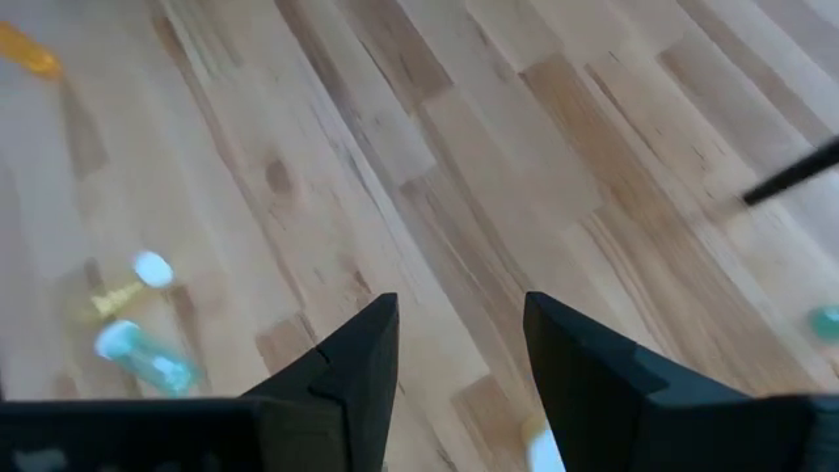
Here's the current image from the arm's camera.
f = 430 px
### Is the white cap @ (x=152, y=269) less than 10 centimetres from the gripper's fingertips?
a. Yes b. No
b. No

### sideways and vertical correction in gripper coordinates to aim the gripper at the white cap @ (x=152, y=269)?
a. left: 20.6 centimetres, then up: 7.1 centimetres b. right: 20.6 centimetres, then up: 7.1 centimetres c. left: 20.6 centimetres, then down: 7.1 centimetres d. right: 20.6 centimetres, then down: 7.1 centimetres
c. left: 20.6 centimetres, then down: 7.1 centimetres

